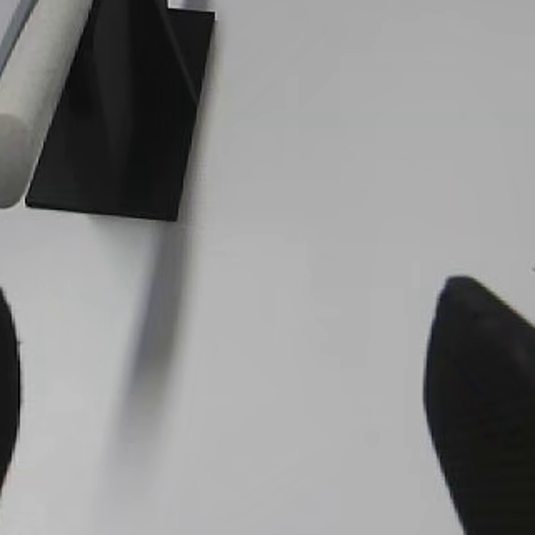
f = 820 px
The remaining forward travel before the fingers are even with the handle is 15.0cm.
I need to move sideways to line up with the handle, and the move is 6.1cm to the left.
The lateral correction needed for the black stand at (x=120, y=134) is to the left.
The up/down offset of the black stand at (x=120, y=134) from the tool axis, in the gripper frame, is 6.9cm down.
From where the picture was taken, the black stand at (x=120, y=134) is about 39.0cm away.
